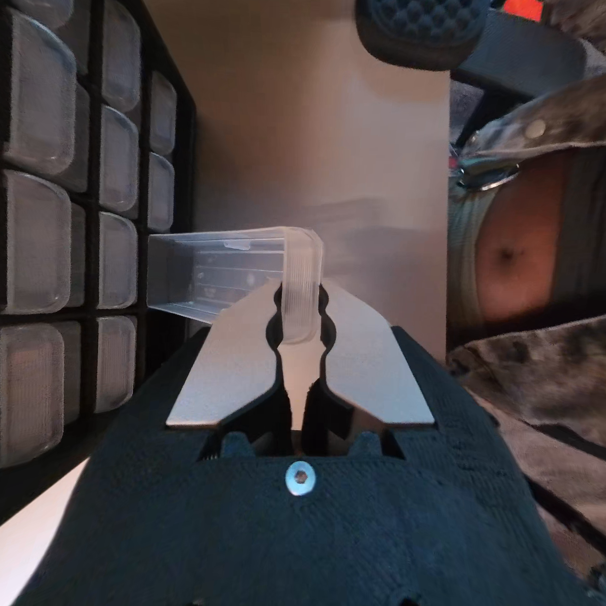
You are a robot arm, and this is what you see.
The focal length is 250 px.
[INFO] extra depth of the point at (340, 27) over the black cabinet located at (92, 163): 113 mm
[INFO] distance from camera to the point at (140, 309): 185 mm
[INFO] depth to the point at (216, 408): 66 mm
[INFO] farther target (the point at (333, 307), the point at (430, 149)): the point at (430, 149)
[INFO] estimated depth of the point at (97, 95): 139 mm
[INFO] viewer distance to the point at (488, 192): 297 mm
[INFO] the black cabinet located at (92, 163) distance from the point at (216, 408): 156 mm
